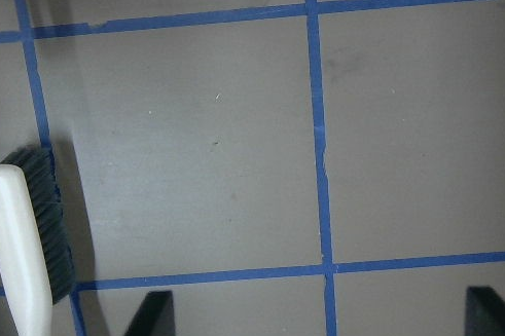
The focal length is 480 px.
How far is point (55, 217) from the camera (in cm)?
42.9
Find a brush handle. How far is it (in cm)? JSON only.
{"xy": [3, 186], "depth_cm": 37.6}
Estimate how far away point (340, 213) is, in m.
0.441
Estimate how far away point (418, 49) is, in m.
0.409
